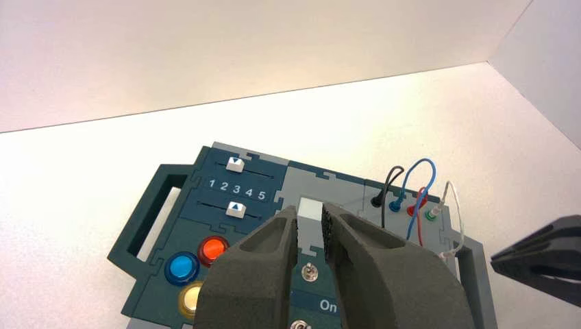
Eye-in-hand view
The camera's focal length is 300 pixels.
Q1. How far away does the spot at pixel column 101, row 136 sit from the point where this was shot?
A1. 17.7 in

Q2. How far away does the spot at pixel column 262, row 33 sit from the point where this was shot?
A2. 18.0 in

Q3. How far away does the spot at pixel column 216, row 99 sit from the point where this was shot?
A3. 20.6 in

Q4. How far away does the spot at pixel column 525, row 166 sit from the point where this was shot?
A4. 20.6 in

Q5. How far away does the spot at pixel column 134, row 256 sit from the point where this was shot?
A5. 11.6 in

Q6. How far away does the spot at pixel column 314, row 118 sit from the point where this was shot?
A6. 20.8 in

